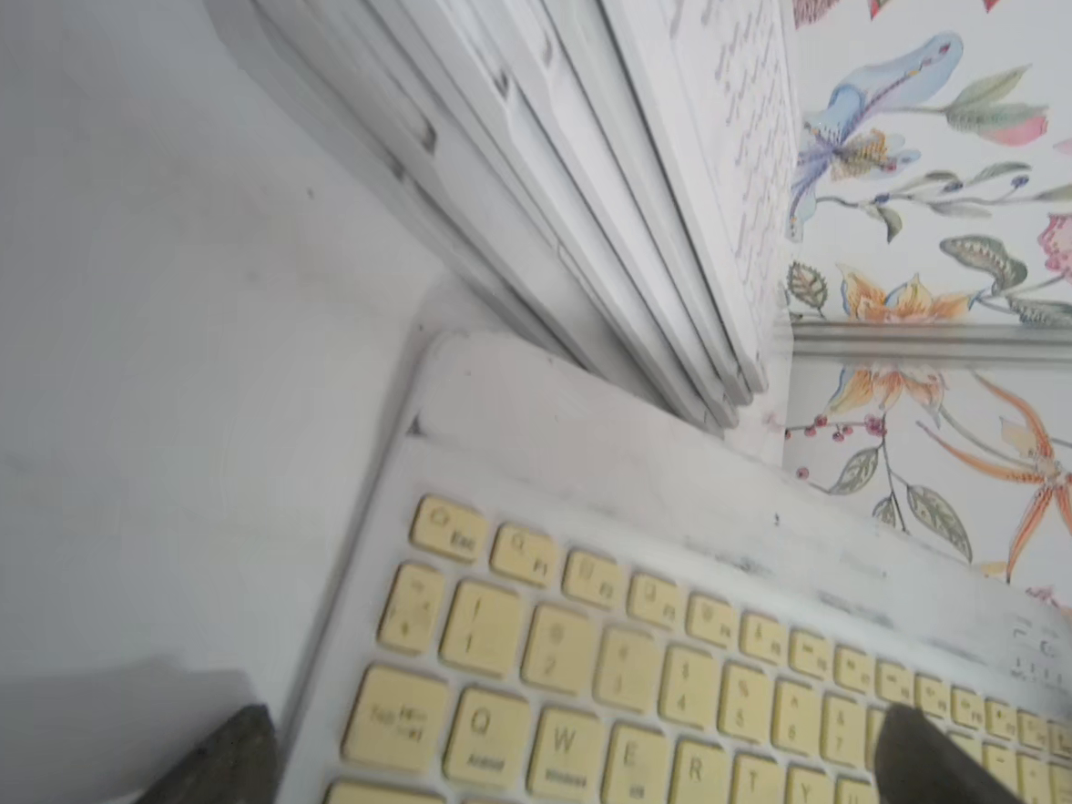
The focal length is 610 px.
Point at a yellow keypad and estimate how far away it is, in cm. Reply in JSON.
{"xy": [451, 531], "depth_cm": 11.8}
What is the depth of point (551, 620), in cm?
12.6
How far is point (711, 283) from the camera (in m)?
0.190
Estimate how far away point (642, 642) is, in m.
0.140
